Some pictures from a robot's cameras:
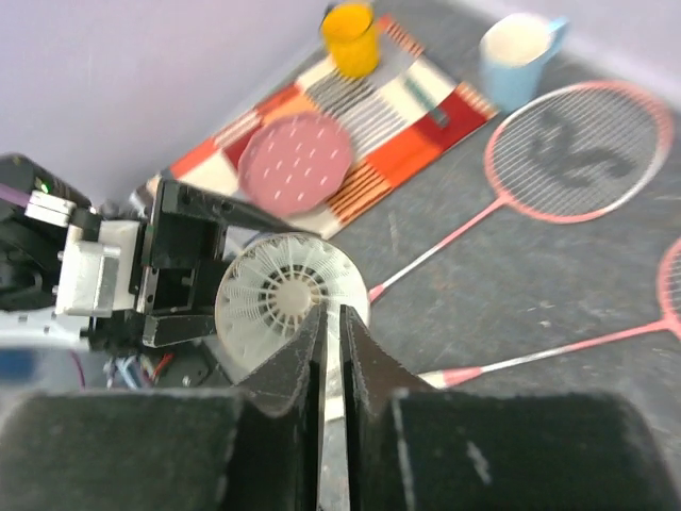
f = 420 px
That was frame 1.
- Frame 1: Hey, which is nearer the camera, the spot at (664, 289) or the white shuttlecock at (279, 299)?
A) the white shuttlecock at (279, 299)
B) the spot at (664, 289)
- A
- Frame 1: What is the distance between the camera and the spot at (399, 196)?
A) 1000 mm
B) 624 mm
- B
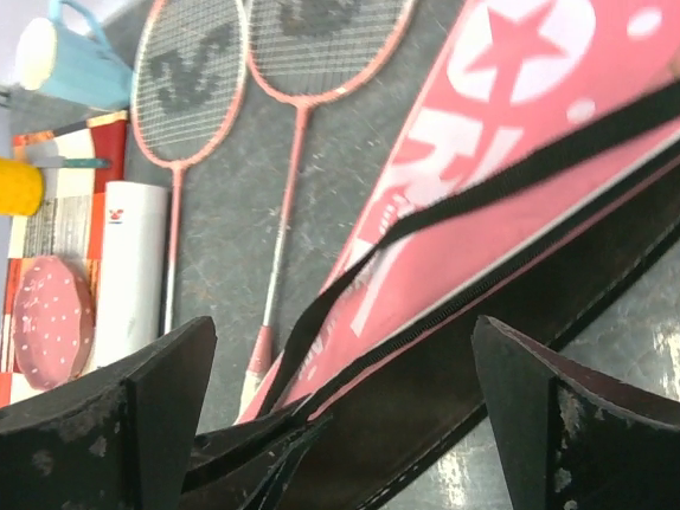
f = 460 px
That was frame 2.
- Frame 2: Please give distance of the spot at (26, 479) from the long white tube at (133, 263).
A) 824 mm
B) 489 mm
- B
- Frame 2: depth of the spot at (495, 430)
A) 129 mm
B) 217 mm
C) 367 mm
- A
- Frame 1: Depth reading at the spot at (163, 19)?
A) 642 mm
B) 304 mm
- A
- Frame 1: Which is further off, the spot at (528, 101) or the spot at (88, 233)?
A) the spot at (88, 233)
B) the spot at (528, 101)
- B
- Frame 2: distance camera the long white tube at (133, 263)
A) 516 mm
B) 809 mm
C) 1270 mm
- A
